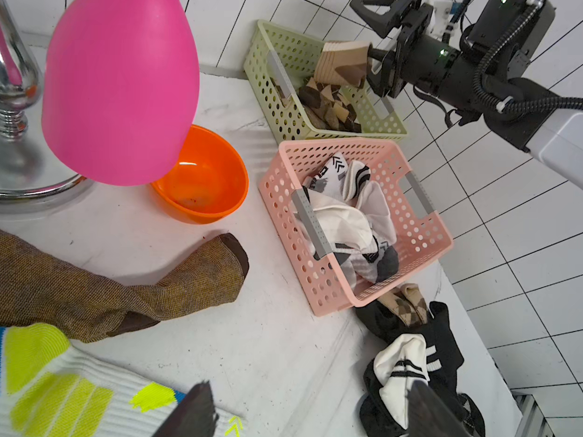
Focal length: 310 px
left or right from the jaws to the brown sock at pixel column 30, row 270: Left
jaw tips to the brown sock at pixel column 30, row 270 forward along the approach axis: 12 cm
